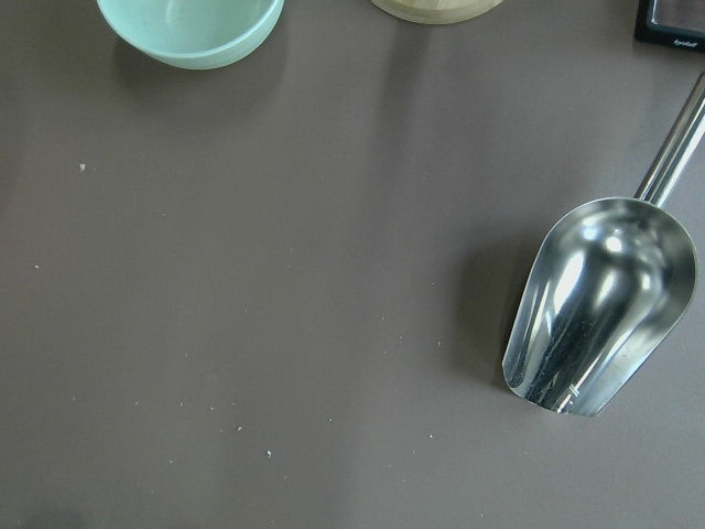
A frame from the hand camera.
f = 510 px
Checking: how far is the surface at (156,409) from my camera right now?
Roughly 364 millimetres
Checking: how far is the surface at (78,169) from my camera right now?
Roughly 388 millimetres
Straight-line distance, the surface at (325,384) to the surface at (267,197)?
Roughly 142 millimetres
